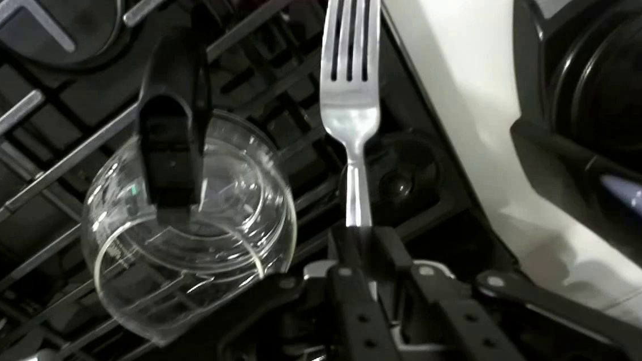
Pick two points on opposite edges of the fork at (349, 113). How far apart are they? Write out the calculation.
Physical size ≈ 2.6 cm
Endpoints: (320, 113), (379, 113)
Apparent size = 379 - 320 = 59 px
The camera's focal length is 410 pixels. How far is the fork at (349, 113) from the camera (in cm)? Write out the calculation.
Depth = focal length * physical size / apparent size = 410 * 2.6 / 59 = 18.1 cm
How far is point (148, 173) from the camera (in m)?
0.214
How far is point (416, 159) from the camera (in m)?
0.387
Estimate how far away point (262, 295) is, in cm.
11.4
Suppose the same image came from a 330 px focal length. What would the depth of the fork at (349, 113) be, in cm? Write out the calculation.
Depth = focal length * physical size / apparent size = 330 * 2.6 / 59 = 14.5 cm
